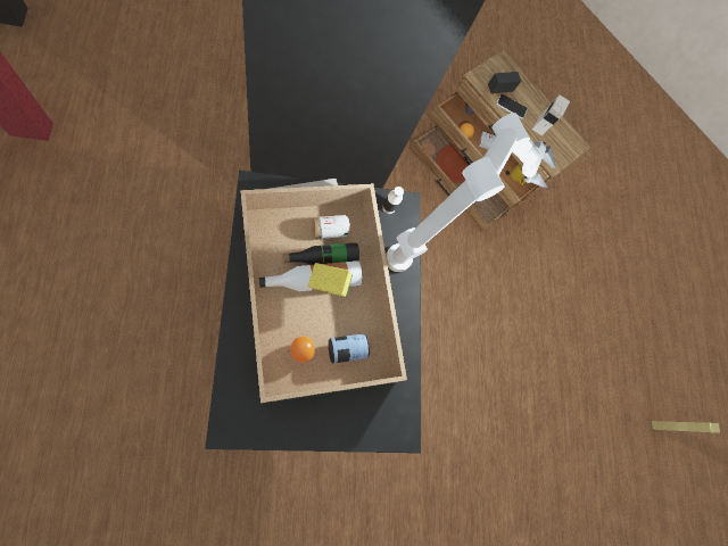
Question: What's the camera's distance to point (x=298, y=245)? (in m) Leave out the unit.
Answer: 1.47

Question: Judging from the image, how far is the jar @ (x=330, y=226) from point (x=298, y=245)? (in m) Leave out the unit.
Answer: 0.12

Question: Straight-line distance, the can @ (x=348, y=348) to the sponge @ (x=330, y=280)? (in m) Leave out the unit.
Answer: 0.20

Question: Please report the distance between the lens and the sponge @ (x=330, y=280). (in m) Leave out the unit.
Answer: 1.33

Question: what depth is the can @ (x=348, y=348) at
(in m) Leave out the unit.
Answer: 1.34

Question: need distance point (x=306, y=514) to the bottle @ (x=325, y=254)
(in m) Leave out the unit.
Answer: 1.35

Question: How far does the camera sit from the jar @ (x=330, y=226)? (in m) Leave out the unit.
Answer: 1.43

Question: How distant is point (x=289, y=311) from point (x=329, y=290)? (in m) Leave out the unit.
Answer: 0.16

